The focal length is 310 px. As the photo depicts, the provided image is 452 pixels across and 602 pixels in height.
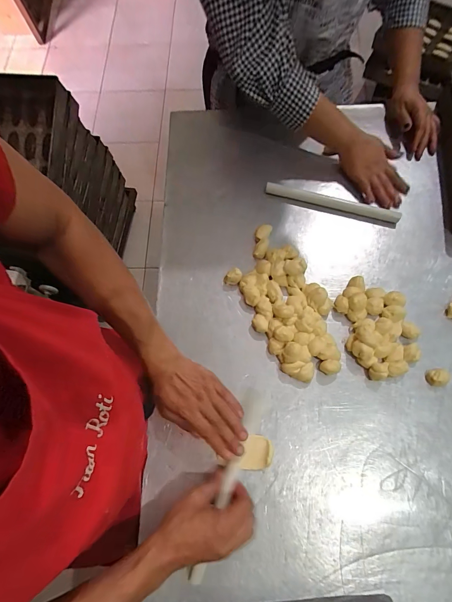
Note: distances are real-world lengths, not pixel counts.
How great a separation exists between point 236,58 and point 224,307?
1.412 feet

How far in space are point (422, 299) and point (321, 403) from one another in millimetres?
277

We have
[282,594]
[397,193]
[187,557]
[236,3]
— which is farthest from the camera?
[397,193]

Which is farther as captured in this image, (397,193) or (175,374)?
(397,193)

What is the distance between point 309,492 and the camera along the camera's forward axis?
1.455 feet

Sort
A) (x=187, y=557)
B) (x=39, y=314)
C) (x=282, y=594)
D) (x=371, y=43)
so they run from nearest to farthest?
1. (x=39, y=314)
2. (x=187, y=557)
3. (x=282, y=594)
4. (x=371, y=43)

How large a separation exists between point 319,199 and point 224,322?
0.322 meters

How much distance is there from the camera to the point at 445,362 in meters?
0.504

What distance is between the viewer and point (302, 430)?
481 mm

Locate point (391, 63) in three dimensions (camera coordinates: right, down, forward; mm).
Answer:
(865, -1206, 1726)

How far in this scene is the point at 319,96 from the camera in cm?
62.3

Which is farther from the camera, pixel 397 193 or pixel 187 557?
pixel 397 193

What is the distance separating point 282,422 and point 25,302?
398 mm

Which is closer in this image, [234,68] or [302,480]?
[302,480]

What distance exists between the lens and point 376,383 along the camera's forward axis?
19.80 inches

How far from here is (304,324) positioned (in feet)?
1.718

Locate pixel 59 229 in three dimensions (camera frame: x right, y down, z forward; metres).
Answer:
(-0.187, -0.076, 0.383)

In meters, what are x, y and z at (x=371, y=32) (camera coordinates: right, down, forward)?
(0.713, -1.271, 1.634)

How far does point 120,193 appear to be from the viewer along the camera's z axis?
1586 mm

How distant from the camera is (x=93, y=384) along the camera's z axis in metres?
0.289

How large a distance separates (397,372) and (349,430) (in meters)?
0.126

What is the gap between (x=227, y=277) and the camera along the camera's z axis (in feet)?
1.928

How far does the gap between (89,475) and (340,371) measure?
403 millimetres
